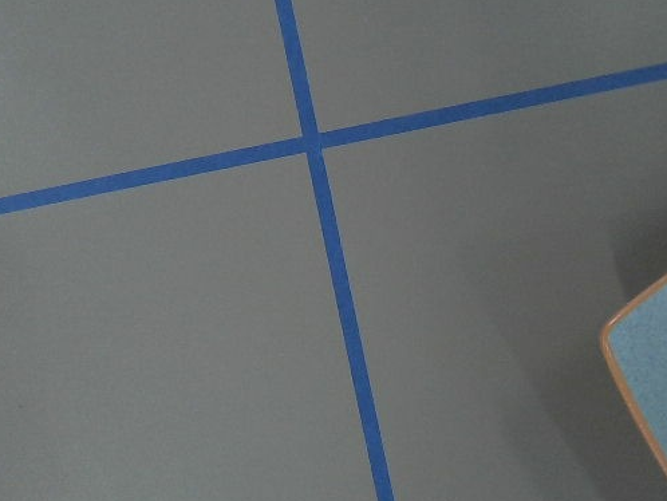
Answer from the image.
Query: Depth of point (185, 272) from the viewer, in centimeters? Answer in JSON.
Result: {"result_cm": 38}
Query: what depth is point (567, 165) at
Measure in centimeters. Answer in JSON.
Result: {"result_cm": 39}
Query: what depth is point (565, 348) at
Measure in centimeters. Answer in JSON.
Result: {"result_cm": 38}
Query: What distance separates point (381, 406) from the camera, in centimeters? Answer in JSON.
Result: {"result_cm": 38}
